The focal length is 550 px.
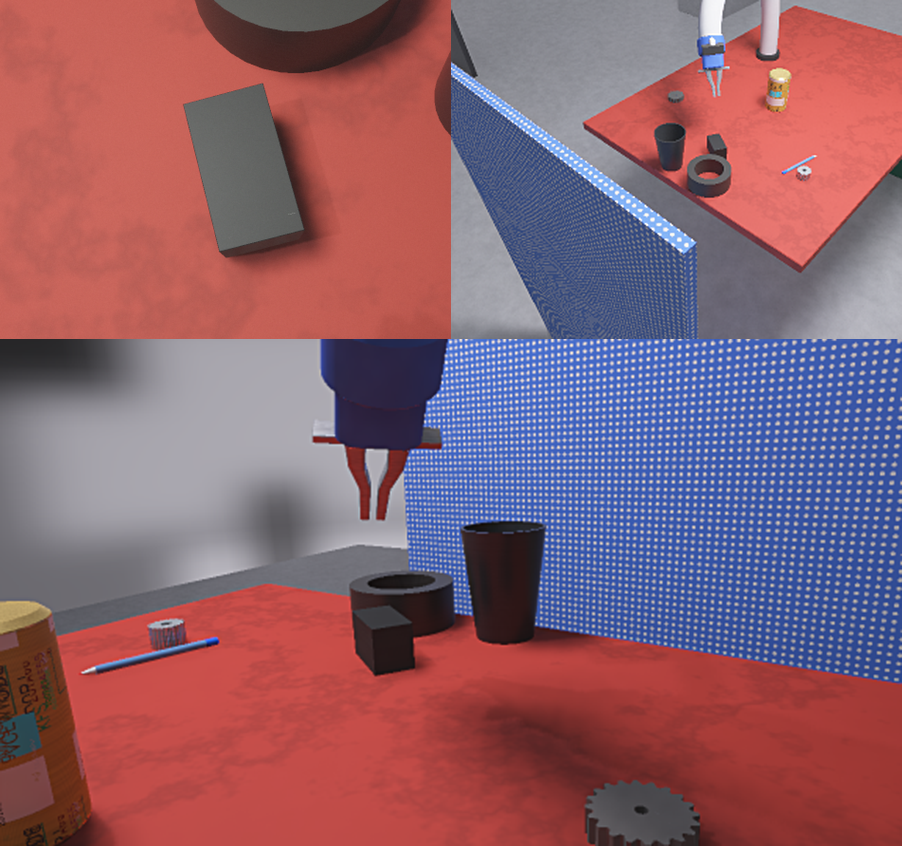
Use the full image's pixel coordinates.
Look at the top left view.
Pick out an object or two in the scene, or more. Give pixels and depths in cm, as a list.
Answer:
- block (243, 171): 24.0 cm

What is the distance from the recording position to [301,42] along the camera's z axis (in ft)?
0.842

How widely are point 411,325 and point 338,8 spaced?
0.151 m

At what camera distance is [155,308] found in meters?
0.272

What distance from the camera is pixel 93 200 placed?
28.6cm

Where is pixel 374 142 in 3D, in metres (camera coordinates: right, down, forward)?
(0.076, -0.013, 0.282)

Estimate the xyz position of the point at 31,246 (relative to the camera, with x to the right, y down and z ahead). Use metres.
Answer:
(-0.100, 0.040, 0.283)

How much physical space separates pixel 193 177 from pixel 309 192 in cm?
6.0

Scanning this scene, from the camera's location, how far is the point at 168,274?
27.5cm

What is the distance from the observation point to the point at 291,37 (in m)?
0.253

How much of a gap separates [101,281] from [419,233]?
0.524ft

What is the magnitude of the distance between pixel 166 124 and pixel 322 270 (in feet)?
0.359

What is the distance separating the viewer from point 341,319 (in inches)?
10.42

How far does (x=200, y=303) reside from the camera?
0.889 ft

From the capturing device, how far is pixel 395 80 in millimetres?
288
